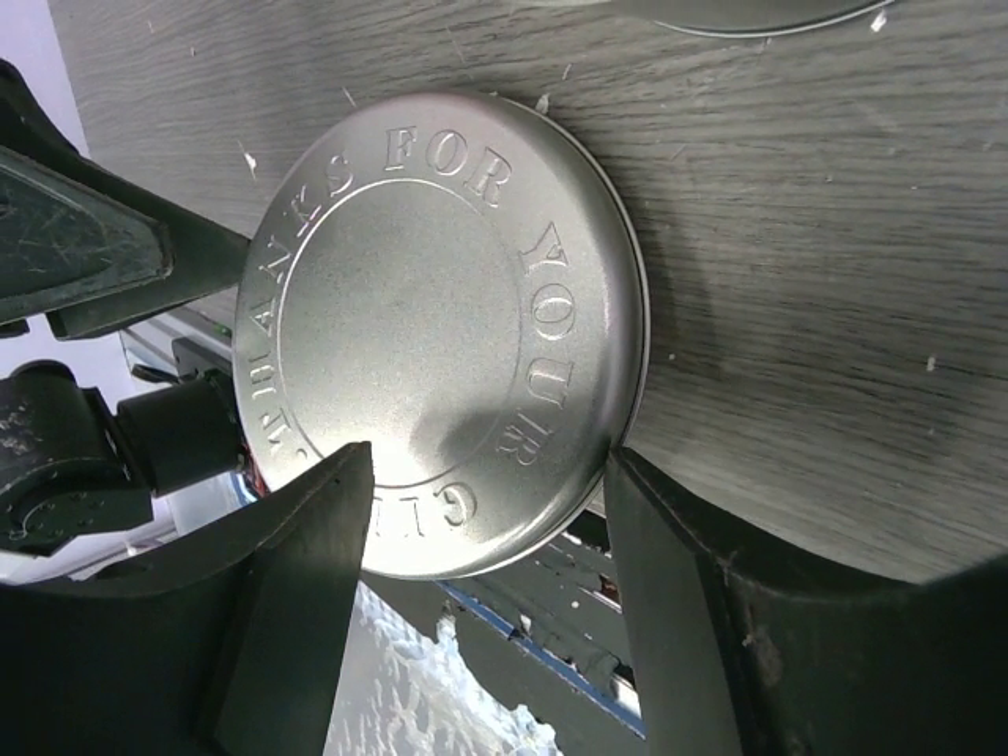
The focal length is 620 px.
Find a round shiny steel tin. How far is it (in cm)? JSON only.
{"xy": [443, 300], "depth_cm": 15.8}
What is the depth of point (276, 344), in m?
0.192
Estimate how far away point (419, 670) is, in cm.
31.5
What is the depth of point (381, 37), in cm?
19.9
